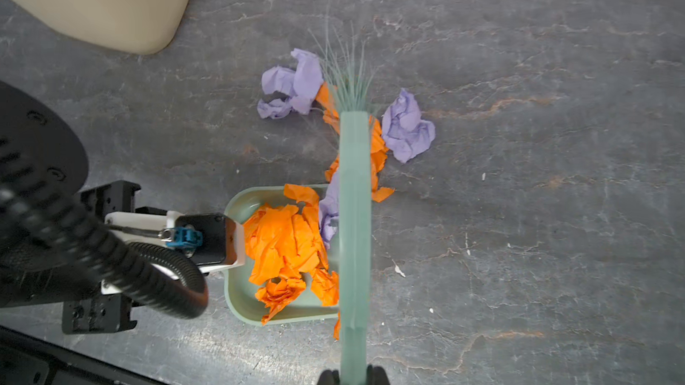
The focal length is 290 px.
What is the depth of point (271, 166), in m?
0.36
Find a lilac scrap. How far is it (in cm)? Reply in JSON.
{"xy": [409, 135], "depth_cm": 34.6}
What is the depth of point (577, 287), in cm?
32.9
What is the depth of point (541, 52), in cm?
37.0
